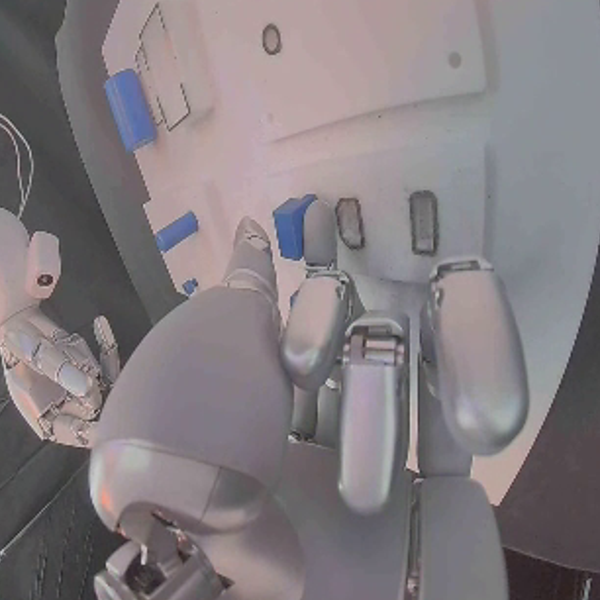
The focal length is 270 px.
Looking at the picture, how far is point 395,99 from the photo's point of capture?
9.6cm

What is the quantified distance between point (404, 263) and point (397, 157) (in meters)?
0.043

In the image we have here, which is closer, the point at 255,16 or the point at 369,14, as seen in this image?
the point at 369,14

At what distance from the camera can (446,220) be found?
108 mm

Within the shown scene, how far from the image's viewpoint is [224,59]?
0.451 feet

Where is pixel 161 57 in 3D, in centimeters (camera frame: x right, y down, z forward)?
(-9.7, -14.1, 14.4)

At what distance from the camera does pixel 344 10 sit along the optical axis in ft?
0.286

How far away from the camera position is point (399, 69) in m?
0.089

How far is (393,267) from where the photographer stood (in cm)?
13.7

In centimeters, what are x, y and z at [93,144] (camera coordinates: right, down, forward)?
(-39.9, -24.4, 38.4)

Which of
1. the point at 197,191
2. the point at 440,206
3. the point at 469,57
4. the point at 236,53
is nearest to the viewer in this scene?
the point at 469,57

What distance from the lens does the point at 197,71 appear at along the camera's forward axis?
5.79 inches

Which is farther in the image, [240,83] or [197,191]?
[197,191]

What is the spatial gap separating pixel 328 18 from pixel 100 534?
47.19 inches

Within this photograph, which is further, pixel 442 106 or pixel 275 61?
pixel 275 61

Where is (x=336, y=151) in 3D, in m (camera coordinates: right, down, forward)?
(0.020, -0.061, 0.129)

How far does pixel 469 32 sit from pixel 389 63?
0.112 ft

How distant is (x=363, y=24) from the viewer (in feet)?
0.283

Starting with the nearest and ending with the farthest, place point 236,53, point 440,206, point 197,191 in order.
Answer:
point 440,206 → point 236,53 → point 197,191

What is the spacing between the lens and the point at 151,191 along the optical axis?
29.2cm

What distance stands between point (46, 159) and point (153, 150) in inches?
37.49

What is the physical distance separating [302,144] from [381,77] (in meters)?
0.055
